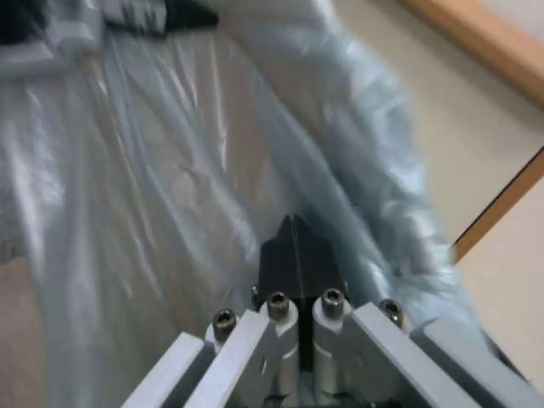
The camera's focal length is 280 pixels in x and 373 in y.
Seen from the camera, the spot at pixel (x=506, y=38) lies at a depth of 23.5 cm.
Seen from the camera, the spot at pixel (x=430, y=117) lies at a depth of 31.2 cm.
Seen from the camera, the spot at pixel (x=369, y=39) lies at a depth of 33.8 cm.
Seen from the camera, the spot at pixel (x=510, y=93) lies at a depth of 25.6 cm.
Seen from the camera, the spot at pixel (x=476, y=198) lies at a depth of 30.2 cm.
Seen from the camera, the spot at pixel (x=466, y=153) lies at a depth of 29.7 cm.
